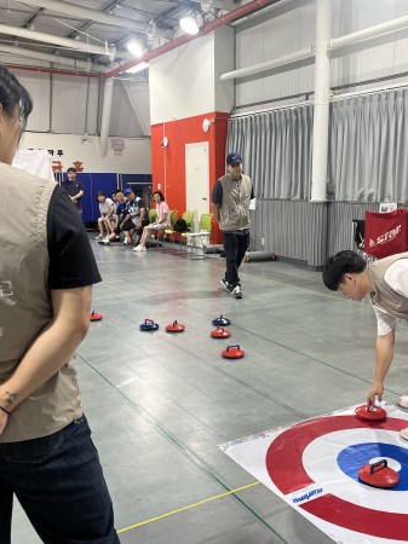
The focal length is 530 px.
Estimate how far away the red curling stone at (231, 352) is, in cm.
402.0
